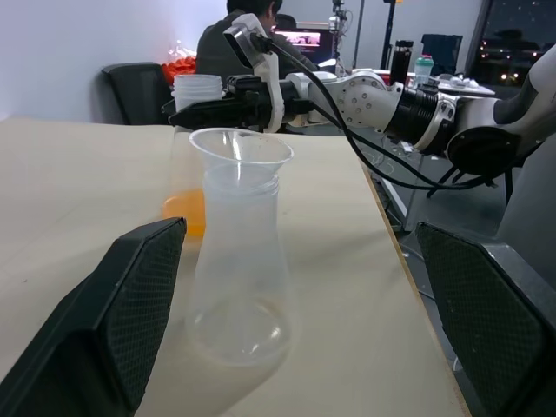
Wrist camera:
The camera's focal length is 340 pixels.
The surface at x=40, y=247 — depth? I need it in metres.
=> It's about 0.327 m away.
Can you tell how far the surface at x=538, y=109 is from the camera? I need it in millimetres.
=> Depth: 296 mm.
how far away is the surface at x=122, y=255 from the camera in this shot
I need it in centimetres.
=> The surface at x=122, y=255 sits about 6.9 cm away.
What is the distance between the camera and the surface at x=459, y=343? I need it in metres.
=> Close to 0.077 m.
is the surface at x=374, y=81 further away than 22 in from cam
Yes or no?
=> No
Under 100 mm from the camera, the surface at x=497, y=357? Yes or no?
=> Yes
